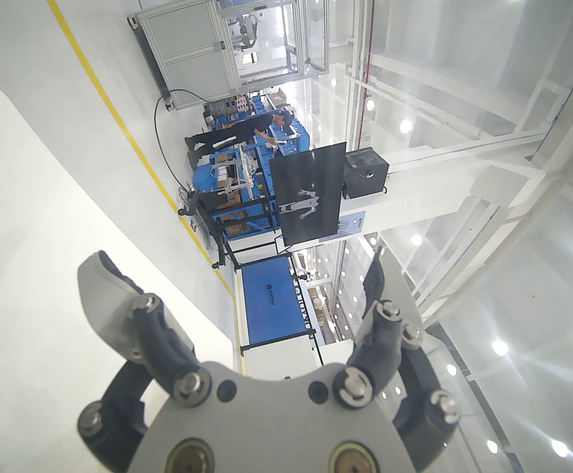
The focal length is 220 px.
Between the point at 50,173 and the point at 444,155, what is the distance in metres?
4.959

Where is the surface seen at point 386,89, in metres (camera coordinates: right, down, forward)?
(2.515, -3.344, 4.583)

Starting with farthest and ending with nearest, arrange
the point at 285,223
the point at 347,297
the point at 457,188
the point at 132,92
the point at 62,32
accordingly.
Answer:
1. the point at 347,297
2. the point at 457,188
3. the point at 285,223
4. the point at 132,92
5. the point at 62,32

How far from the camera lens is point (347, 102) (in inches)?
205.91

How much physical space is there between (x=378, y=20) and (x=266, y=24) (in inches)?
121.58

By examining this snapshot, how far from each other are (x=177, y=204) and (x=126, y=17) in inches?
71.39

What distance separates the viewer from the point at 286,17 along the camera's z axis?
2504 mm

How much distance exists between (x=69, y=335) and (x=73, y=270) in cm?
8.3

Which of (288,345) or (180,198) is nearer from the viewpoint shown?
(180,198)

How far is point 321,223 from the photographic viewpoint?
9.556 ft

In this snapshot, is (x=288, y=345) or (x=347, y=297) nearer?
(x=288, y=345)

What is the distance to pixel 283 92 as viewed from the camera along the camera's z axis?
5536 millimetres

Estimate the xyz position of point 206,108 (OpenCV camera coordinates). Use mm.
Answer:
(-1484, -2881, 4602)

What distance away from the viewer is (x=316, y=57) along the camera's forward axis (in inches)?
104.96

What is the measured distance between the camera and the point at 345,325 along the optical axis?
6.109 m

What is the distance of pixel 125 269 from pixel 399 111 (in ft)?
19.146

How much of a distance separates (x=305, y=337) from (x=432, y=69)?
5.403 metres

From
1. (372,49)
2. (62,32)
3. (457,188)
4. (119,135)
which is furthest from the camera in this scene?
(372,49)

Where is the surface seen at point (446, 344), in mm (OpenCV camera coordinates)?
(4685, 2828, 5542)

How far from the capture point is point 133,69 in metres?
1.800

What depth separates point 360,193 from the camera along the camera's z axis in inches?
137.16

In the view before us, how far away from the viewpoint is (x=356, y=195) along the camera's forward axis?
349.1 cm
